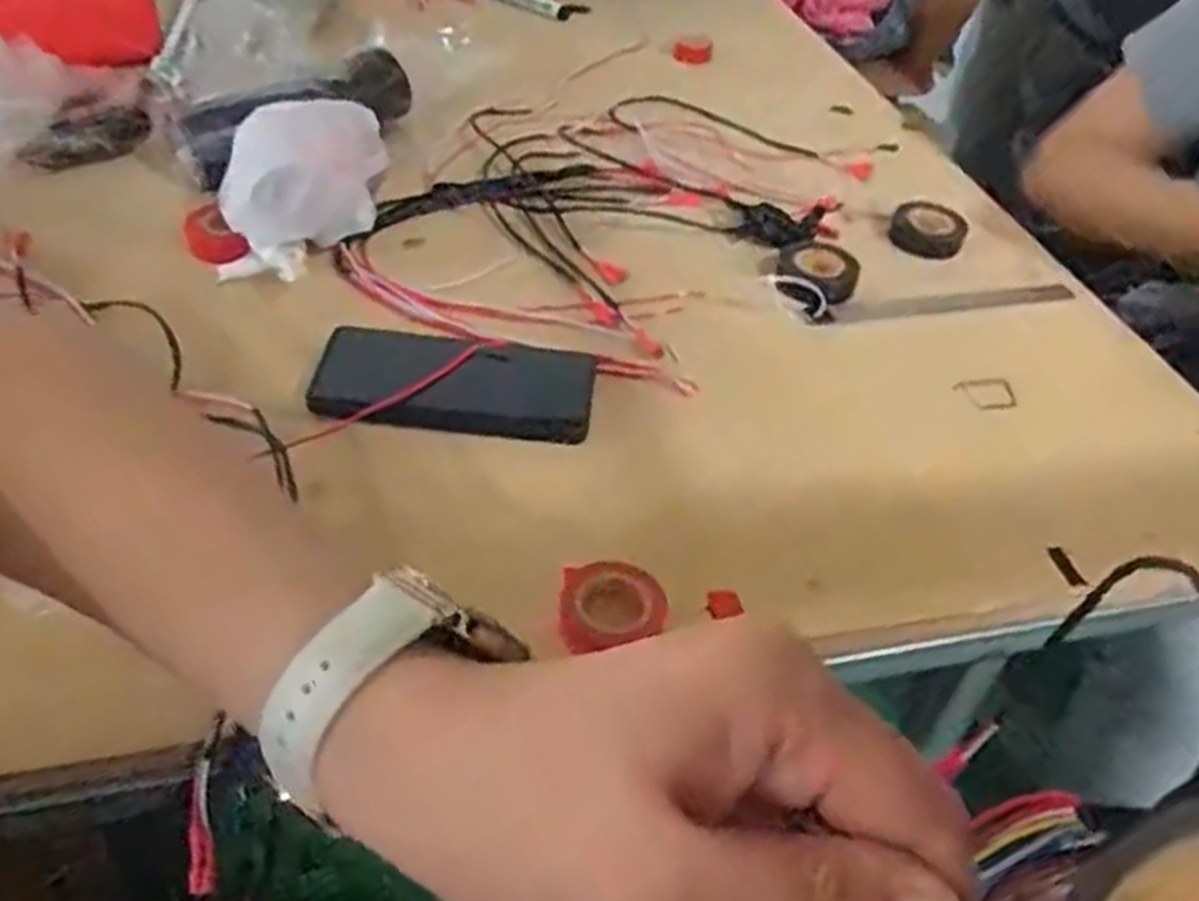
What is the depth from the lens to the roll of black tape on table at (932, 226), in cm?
77.4
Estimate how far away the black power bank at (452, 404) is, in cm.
59.5
